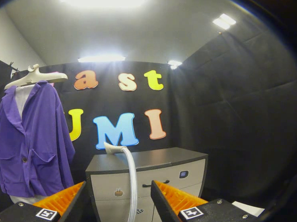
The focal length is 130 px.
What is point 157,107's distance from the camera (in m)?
1.188

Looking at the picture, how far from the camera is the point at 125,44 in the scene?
2.575 metres

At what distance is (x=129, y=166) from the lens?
0.398m

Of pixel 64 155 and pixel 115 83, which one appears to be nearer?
pixel 64 155

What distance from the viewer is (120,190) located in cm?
38.0

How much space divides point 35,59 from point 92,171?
3.252 m

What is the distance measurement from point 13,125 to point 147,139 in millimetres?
942

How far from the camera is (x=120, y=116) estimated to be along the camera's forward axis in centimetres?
104.8

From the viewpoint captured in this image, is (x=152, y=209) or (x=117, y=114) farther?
(x=117, y=114)

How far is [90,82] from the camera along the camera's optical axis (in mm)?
1076

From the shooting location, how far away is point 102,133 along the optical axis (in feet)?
3.129

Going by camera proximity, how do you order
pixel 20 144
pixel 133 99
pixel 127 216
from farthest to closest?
1. pixel 133 99
2. pixel 127 216
3. pixel 20 144

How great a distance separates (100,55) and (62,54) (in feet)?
3.253

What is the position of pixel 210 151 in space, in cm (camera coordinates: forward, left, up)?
(83.4, -47.2, -31.2)

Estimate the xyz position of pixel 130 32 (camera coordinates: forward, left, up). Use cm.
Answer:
(219.5, 24.6, 184.7)

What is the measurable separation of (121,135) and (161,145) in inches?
14.27

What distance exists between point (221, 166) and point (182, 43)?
9.616ft

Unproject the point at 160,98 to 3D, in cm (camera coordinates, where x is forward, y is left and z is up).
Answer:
(123.0, -11.5, 13.2)

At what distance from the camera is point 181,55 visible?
10.282 ft

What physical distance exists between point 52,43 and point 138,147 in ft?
9.736

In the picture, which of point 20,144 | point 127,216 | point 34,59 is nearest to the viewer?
point 20,144

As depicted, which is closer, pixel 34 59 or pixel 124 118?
pixel 124 118

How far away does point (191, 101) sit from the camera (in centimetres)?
109.7
